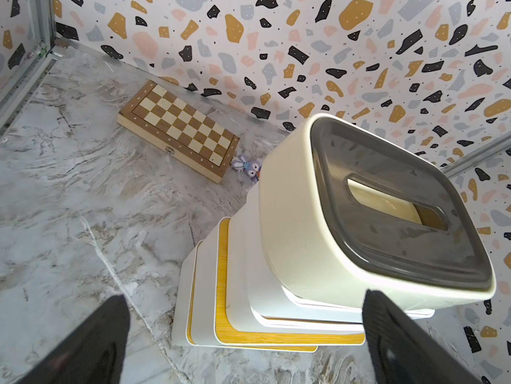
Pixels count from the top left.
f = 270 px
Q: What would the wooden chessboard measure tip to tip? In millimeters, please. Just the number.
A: 235
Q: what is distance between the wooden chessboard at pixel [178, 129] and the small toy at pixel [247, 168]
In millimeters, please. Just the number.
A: 171
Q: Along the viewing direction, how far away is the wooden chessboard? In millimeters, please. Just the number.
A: 573
